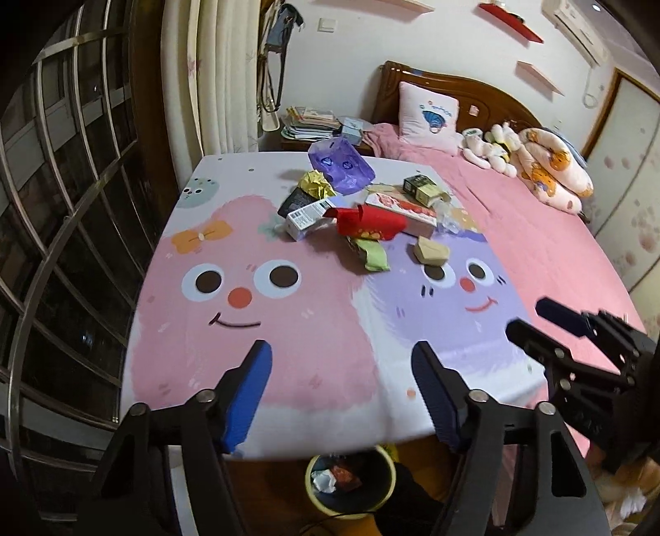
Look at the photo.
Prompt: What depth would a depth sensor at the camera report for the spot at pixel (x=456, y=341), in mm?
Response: 343

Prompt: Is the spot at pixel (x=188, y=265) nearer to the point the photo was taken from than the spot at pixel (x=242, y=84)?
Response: yep

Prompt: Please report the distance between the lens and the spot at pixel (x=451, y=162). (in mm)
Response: 1114

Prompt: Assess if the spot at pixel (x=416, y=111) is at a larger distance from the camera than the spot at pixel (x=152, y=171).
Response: yep

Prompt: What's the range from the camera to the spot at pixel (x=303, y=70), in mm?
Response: 1034

